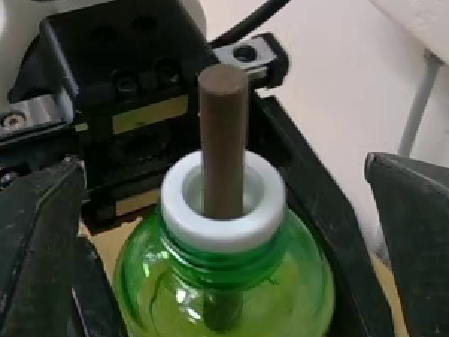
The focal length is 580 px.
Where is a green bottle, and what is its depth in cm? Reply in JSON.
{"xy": [227, 300], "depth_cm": 11.2}
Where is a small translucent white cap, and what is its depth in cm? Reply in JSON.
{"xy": [249, 230], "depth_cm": 10.4}
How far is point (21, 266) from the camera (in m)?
0.069
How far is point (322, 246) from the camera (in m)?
0.129
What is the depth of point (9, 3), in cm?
14.6
